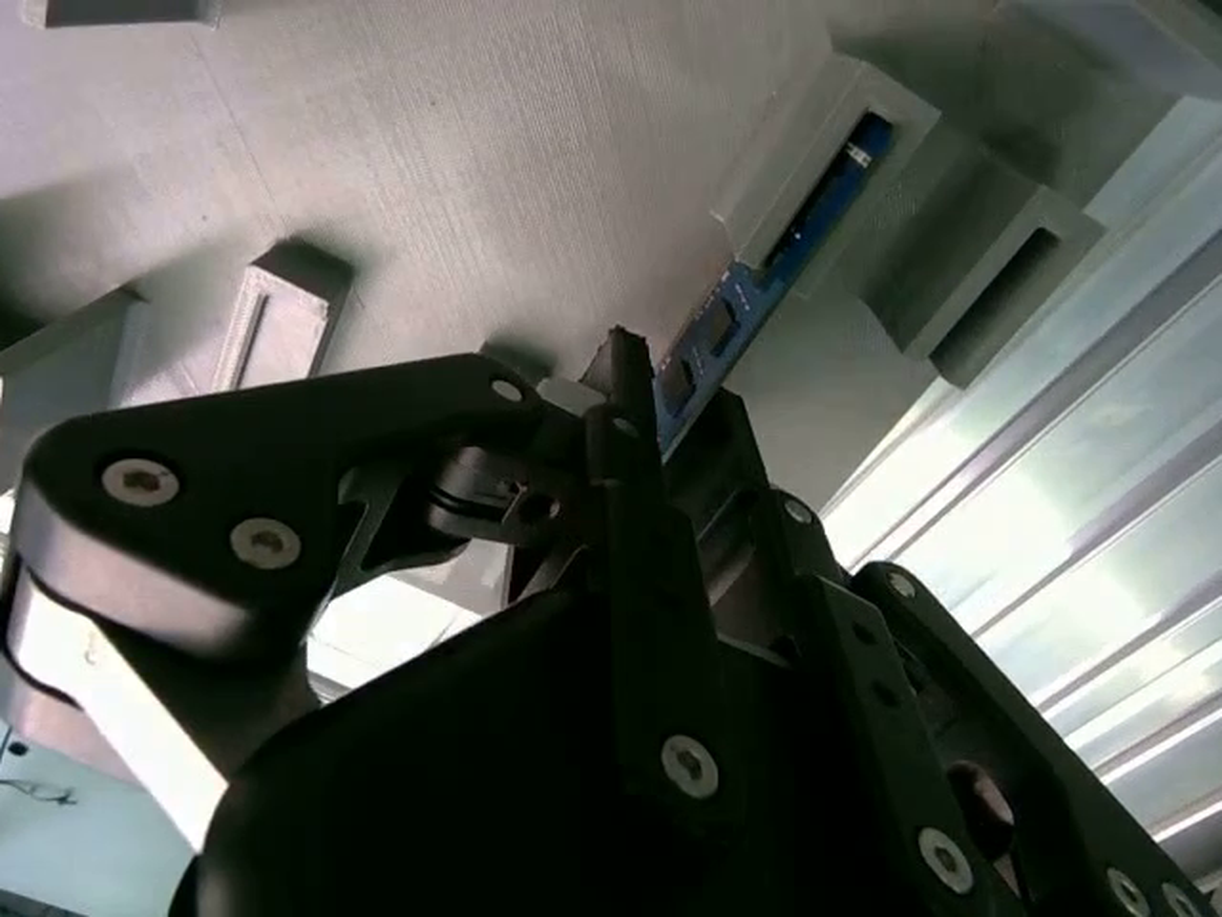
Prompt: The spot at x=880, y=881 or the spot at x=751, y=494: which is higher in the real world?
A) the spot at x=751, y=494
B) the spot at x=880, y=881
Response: B

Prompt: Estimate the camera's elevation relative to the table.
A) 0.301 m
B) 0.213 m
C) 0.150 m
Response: C

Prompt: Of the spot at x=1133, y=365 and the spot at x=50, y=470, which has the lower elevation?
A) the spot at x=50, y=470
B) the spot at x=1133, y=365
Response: B

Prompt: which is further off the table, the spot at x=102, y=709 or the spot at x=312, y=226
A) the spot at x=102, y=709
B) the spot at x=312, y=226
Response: A

